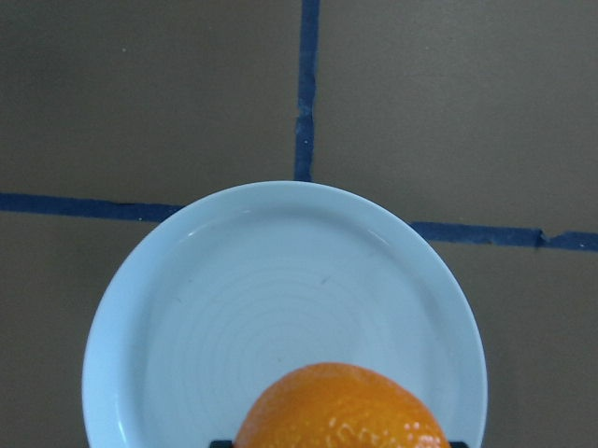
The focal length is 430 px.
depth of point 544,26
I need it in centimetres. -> 23.9 cm
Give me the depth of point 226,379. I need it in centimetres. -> 21.9 cm
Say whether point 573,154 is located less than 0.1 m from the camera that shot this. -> no
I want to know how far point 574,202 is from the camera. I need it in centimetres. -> 22.8 cm
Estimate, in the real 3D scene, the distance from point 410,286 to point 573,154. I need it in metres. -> 0.115 m
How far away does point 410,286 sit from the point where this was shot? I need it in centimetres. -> 21.6 cm
